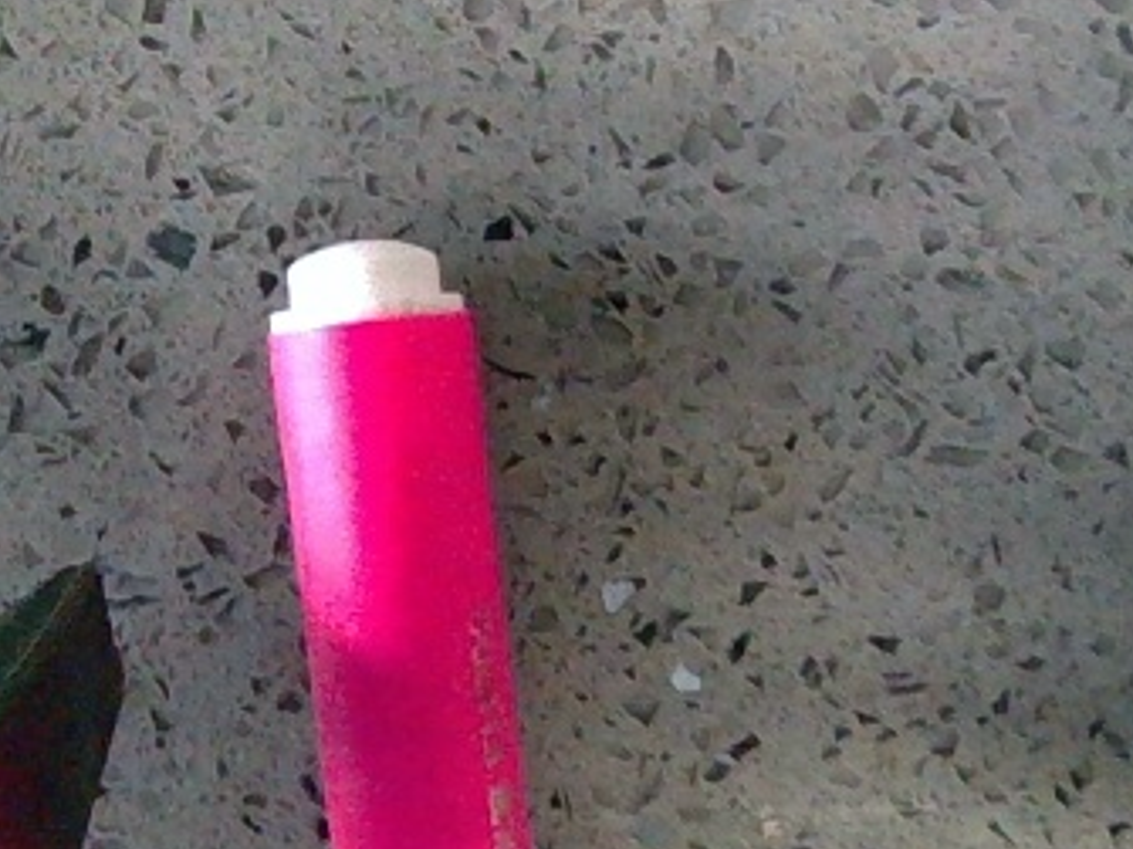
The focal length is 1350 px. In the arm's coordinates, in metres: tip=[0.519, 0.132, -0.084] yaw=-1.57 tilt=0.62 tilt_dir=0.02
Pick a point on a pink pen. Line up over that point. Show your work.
Pink pen: at (377, 353)
Spot straight below the gripper: (635, 597)
Error right in the image ≈ -0.020 m
Error up in the image ≈ 0.018 m
Image right, in the arm's axes = (cos(yaw), sin(yaw)) = (cos(-1.57), sin(-1.57)) = (0.001, -1.000)
Image up, in the arm's axes = (-sin(yaw), cos(yaw)) = (1.000, 0.001)
Move = error right · image right + error up · image up = -0.020 · (0.001, -1.000) + 0.018 · (1.000, 0.001) = (0.018, 0.020) m
Target = tip + move = (0.519, 0.132) + (0.018, 0.020) = (0.537, 0.152) m
Distance to move = √(0.018² + 0.020²) = 0.027 m
Lined up before the move (within 0.02 m)? 0.027 ≥ 0.02, so no
